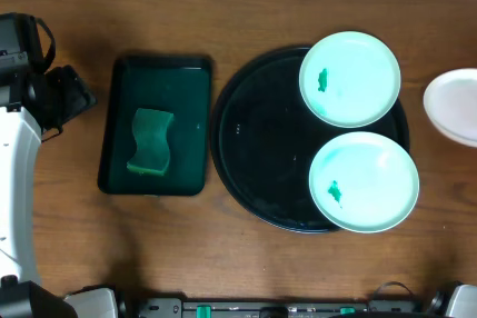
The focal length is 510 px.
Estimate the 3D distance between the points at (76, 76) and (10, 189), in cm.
30.1
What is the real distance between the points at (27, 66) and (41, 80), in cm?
2.6
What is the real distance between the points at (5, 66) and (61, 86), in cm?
12.9
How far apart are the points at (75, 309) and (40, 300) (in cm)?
16.7
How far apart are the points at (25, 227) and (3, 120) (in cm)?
10.5
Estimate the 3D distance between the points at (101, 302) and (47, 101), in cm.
27.5
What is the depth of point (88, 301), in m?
0.620
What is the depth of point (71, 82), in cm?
69.6
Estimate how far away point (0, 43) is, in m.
0.567
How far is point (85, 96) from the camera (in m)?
0.718
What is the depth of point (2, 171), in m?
0.457
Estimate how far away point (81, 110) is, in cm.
70.3
